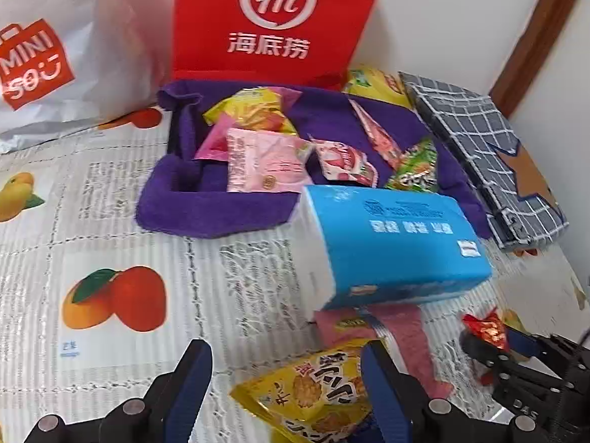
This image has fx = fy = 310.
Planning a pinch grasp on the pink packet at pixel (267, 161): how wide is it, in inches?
2.6 inches
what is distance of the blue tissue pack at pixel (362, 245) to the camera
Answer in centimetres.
19.4 centimetres
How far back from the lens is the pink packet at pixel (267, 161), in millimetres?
242 millimetres
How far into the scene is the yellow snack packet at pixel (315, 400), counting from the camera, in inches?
5.9 inches
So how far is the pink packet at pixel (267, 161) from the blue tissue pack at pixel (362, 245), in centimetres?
10.7 centimetres
